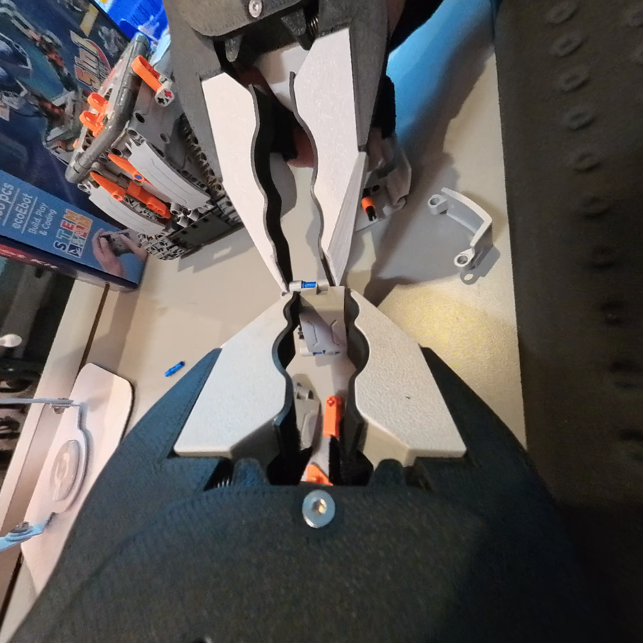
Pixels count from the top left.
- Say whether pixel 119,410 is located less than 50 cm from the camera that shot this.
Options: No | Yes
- Yes
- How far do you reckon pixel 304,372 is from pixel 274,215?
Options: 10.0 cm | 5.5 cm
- 10.0 cm
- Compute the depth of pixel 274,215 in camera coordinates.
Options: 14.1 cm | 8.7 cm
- 14.1 cm
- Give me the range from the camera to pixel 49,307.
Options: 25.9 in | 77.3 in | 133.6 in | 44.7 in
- 44.7 in
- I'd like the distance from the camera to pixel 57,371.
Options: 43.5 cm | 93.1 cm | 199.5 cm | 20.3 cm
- 43.5 cm
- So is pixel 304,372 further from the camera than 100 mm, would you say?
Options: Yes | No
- Yes
